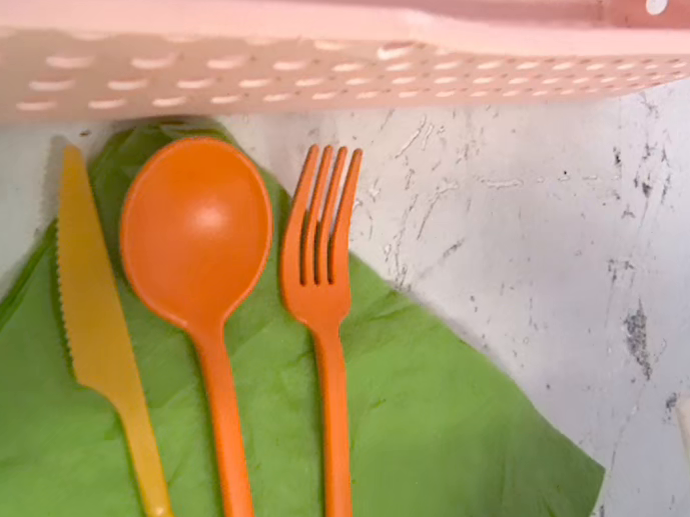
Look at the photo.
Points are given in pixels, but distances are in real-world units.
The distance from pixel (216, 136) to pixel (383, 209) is 6.4 cm.
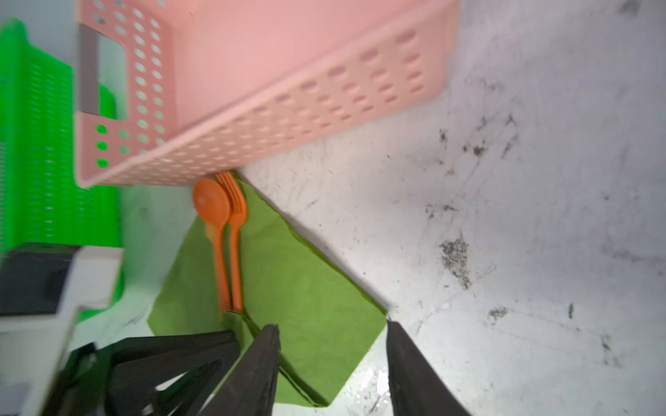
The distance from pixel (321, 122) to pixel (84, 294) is 16.5 cm.
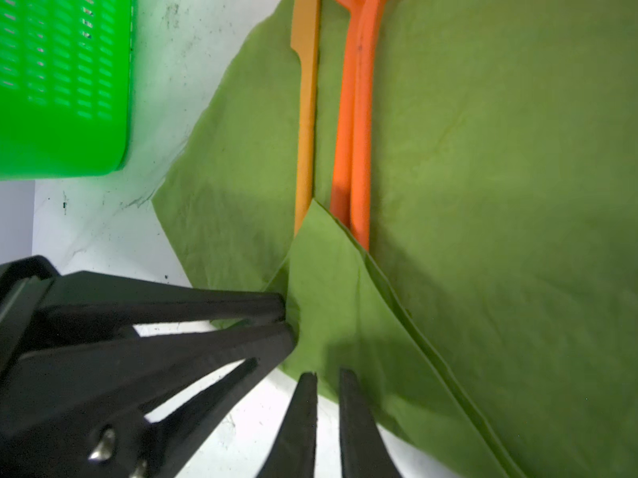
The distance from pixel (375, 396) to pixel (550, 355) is 5.2 cm.
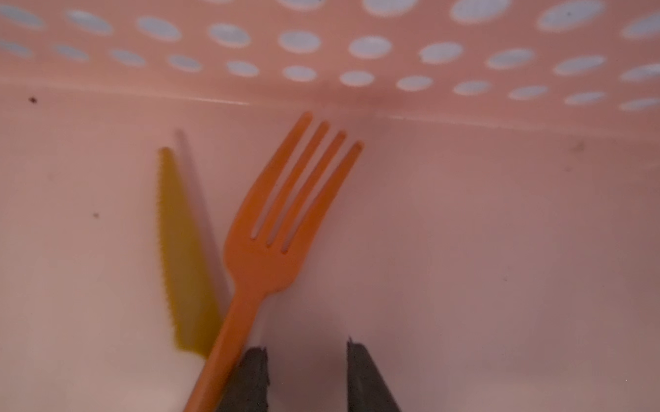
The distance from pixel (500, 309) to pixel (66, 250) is 12.9 cm.
